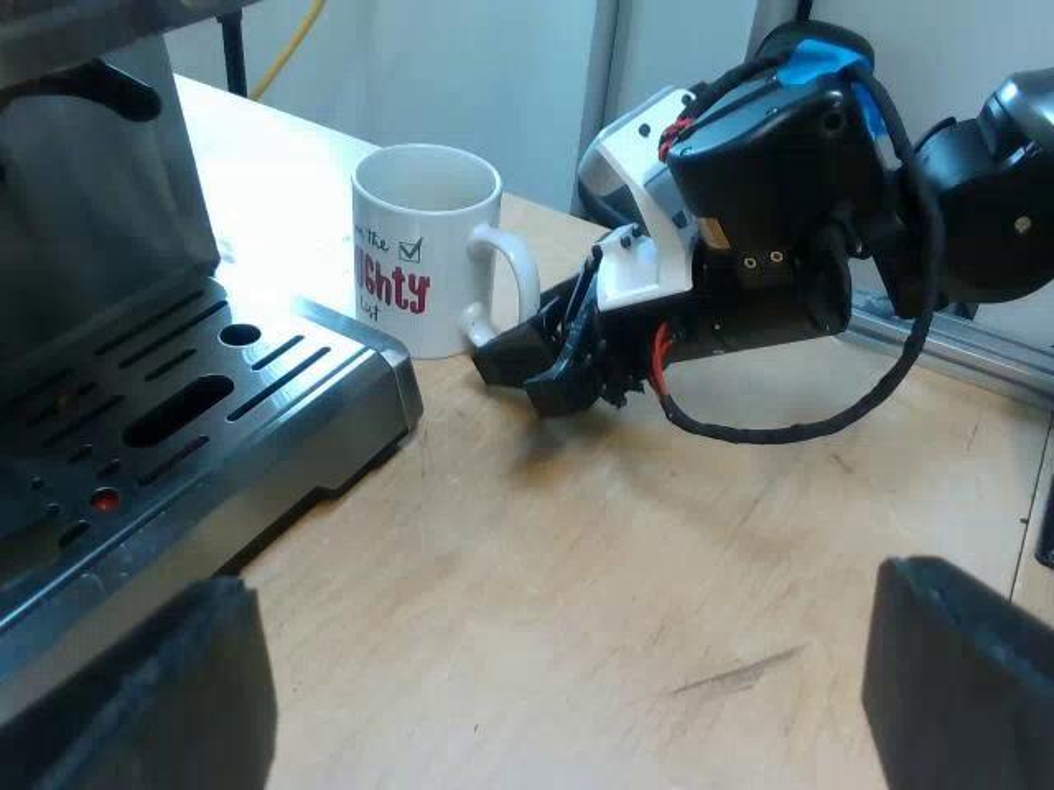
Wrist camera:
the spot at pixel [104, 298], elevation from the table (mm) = 67
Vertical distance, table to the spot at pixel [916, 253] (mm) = 149
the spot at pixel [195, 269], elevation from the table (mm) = 58
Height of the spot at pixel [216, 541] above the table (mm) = 36
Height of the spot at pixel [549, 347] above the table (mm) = 56
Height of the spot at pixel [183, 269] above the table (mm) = 60
